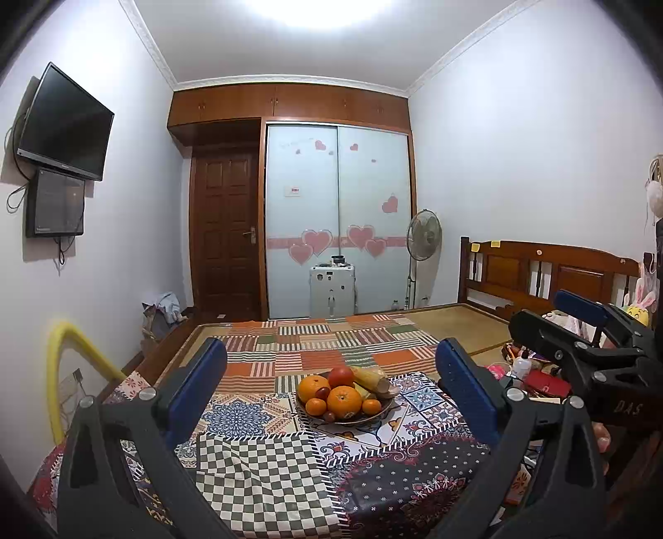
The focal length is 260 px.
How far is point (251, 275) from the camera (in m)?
2.839
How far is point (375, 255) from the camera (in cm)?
248.5
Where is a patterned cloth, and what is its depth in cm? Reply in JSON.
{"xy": [265, 469], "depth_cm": 28.1}
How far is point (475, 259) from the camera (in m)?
1.680
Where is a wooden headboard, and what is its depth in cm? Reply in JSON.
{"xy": [539, 274], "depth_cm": 111.5}
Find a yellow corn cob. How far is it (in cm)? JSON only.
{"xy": [369, 378], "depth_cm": 44.9}
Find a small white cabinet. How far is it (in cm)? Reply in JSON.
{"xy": [332, 290], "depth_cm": 205.0}
